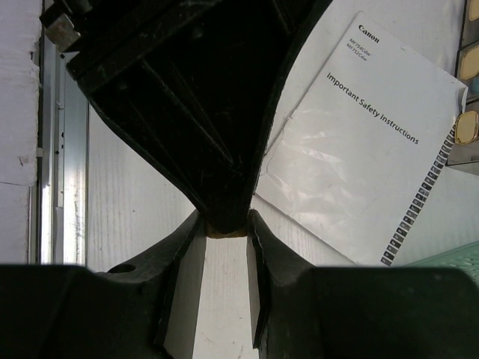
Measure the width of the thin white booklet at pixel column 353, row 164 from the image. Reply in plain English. From the image, the width of the thin white booklet at pixel column 353, row 164 is estimated at 18.1cm.
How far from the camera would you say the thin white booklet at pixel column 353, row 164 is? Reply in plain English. The range from the camera to the thin white booklet at pixel column 353, row 164 is 32.7cm.
